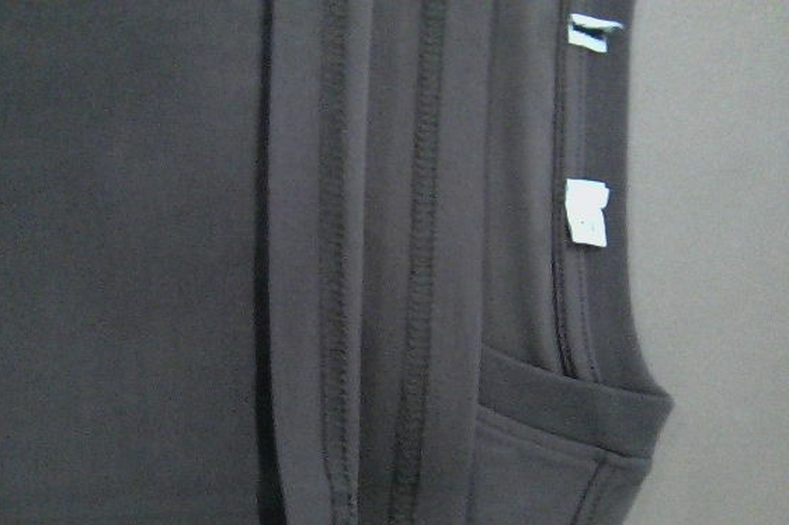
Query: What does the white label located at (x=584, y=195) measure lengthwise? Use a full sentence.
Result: A ruler laid along the white label located at (x=584, y=195) would read about 0.8 inches.
